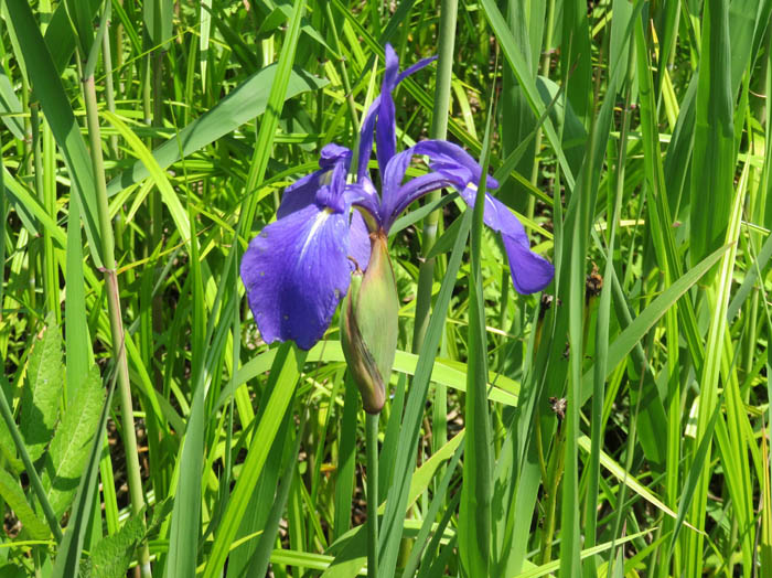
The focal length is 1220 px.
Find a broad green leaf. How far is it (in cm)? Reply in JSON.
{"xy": [73, 442], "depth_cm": 44.3}
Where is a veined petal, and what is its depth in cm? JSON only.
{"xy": [298, 275], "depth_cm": 38.3}
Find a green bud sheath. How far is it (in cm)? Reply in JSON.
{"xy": [372, 324], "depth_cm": 39.3}
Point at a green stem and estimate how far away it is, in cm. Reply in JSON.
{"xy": [372, 492], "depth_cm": 39.7}
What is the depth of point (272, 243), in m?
0.393
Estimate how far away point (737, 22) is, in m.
0.527
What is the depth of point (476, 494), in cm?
41.6
